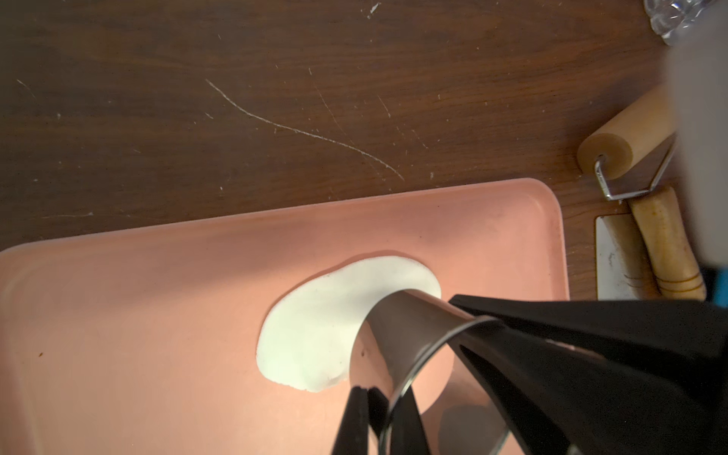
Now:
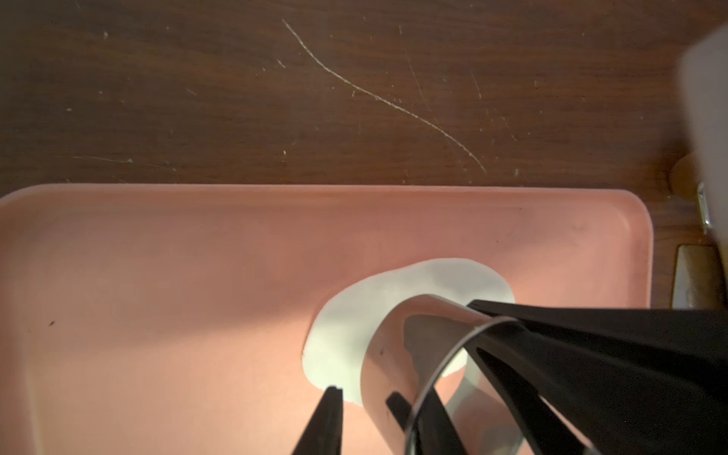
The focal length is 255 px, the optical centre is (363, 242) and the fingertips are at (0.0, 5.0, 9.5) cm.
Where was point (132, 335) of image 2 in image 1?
[108, 356]
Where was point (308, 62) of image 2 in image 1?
[232, 111]
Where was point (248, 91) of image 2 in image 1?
[183, 142]
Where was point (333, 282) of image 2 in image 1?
[275, 291]
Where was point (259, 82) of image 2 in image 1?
[192, 133]
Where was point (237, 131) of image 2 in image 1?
[178, 177]
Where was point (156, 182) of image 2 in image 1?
[114, 228]
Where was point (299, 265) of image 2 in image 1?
[244, 280]
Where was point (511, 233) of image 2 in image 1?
[432, 228]
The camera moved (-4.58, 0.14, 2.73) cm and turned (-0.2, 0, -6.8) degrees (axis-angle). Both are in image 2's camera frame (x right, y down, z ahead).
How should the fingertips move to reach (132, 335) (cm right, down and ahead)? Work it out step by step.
In image 1: (108, 356)
Lens distortion: small
Corrected for the turn = (108, 356) rotated by (0.2, 0, 6.8) degrees = (97, 324)
Shift in x = 97 - 132 = -35 px
Pixels from centre = 97 - 363 = -266 px
Depth = (focal length * move right - pixels from centre * move ahead) / shift = (255 * (-4.58) - (-266) * 2.73) / (-35) = (-1167.9 - (-726.18)) / (-35) = -441.72 / (-35) = 12.6 cm
Right of the camera: about -11.5 cm
Down from the camera: about 4.3 cm
Offset = (right, down, depth) - fingertips = (-11.5, 4.3, 12.6) - (0.0, 5.0, 9.5) = (-11.5, -0.7, 3.1) cm
Between the fingers? no
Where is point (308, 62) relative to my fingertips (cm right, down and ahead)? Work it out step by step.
In image 1: (232, 111)
Lens distortion: small
Corrected for the turn = (232, 111) rotated by (0.2, 0, 6.8) degrees = (248, 95)
Shift in x = 248 - 308 = -60 px
Pixels from centre = 248 - 363 = -115 px
Depth = (focal length * move right - pixels from centre * move ahead) / shift = (255 * (-4.58) - (-115) * 2.73) / (-60) = (-1167.9 - (-313.95)) / (-60) = -853.95 / (-60) = 14.2 cm
Right of the camera: about -3.1 cm
Down from the camera: about -9.4 cm
Offset = (right, down, depth) - fingertips = (-3.1, -9.4, 14.2) - (0.0, 5.0, 9.5) = (-3.1, -14.4, 4.7) cm
Between the fingers? no
